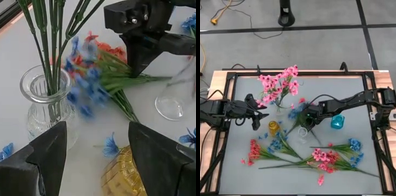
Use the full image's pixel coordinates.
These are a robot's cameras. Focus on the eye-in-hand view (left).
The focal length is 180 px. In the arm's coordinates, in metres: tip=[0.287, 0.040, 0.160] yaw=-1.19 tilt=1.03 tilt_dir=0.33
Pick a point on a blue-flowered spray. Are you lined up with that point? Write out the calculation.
Blue-flowered spray: at (85, 86)
Going straight down, the gripper lands at: (80, 190)
Gap right in the picture ≈ 0.008 m
Gap up in the picture ≈ 0.177 m
Picture right, in the arm's axes = (cos(yaw), sin(yaw)) = (cos(-1.19), sin(-1.19)) = (0.372, -0.928)
Picture up, in the arm's axes = (-sin(yaw), cos(yaw)) = (0.928, 0.372)
Move = gap right × picture right + gap up × picture up = 0.008 × (0.372, -0.928) + 0.177 × (0.928, 0.372) = (0.167, 0.058) m
Target = tip + move = (0.287, 0.040) + (0.167, 0.058) = (0.454, 0.098) m
Distance to move = √(0.167² + 0.058²) = 0.177 m
Lined up (within 0.02 m)? 0.177 ≥ 0.02, so no
